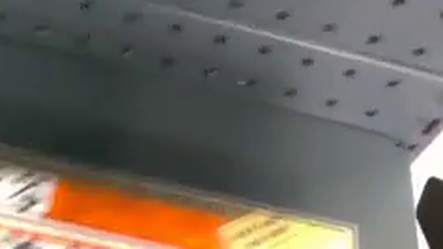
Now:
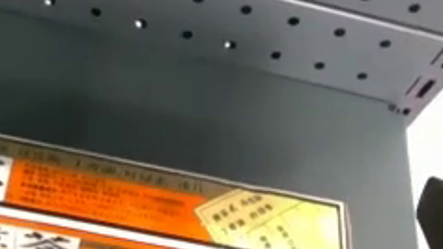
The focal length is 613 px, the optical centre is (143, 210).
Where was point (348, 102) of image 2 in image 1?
[358, 137]
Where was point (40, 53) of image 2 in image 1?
[73, 86]
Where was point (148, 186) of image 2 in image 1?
[176, 206]
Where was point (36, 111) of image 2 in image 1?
[69, 139]
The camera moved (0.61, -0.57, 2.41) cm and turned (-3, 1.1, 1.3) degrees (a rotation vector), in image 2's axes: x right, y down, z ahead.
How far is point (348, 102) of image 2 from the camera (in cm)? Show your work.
Same point in image 1: (358, 137)
Lens distortion: small
With the camera's turn undone = (358, 137) rotated by (3, -1.1, -1.3) degrees = (344, 100)
Disparity in x = 344 - 348 = -4 px, too small to triangulate
Depth by eye ≈ 34.5 cm
